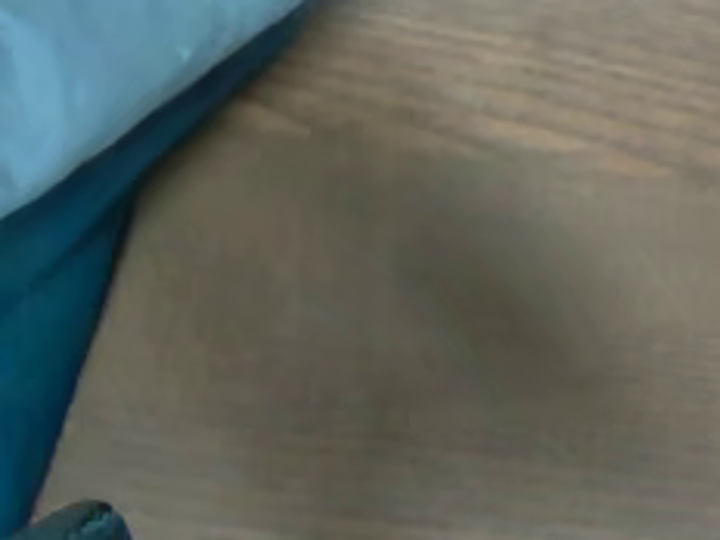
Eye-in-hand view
### Depth to the surface at <510, 23>, please. Give it in millimeters. Just the number.
467

### what depth is the surface at <262, 436> at
Give it in millimeters. Just the number.
379

### From where this photo was taken, how far away is the surface at <41, 305>, in millimeters? Just the number.
374

### Depth estimate for the surface at <522, 389>, please. Give it in millimeters. Just the number.
386

### Measure how far the surface at <41, 305> and the surface at <178, 249> are from each other. Give it in millimeters. Just the number.
57

### The surface at <178, 249> is how far from the camera, in millimeters? Just the number.
413

### Tell me the distance from the camera to the surface at <153, 110>. Give it in millimeters. Just the number.
343

